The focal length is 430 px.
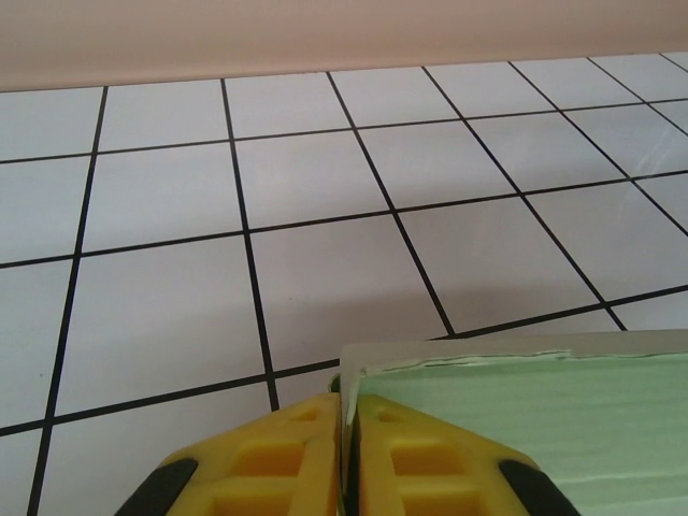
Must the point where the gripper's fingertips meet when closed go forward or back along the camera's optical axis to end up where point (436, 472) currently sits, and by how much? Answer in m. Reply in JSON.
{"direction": "back", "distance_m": 0.022}

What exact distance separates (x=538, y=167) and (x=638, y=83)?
0.218 meters

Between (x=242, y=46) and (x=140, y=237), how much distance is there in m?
0.238

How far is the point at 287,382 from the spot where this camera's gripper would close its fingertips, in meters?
0.122

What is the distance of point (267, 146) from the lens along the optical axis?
330 mm

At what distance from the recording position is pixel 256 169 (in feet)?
1.024

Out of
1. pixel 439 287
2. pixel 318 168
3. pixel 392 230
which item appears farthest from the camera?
pixel 318 168

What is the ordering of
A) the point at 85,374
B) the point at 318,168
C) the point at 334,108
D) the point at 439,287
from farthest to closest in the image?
the point at 334,108 > the point at 318,168 > the point at 439,287 > the point at 85,374

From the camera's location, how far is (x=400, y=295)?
24.8 centimetres

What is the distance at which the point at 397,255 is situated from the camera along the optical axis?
10.53 inches

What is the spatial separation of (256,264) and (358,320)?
0.232 feet

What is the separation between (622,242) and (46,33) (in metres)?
0.486

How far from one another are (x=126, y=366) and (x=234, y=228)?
0.341 feet

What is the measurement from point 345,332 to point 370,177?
132 millimetres

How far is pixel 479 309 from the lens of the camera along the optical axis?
0.803 feet

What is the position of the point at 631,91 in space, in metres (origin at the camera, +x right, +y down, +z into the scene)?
(0.296, -0.172, 0.431)

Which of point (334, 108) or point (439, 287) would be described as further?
point (334, 108)

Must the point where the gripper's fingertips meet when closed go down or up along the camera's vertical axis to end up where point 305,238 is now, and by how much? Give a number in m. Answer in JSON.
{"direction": "up", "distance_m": 0.048}

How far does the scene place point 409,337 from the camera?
0.230 m

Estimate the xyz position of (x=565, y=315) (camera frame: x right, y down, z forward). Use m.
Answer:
(0.130, 0.032, 0.246)

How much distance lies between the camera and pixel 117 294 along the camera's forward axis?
0.235 metres

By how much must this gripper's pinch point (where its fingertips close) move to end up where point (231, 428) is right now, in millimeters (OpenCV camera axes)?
(-52, 43, 100)

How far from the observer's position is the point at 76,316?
0.225 m

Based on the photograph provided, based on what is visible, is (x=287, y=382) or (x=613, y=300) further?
(x=613, y=300)

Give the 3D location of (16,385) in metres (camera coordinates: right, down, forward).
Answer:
(-0.154, 0.059, 0.199)

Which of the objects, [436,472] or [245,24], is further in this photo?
[245,24]

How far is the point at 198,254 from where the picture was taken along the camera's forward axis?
10.13 inches
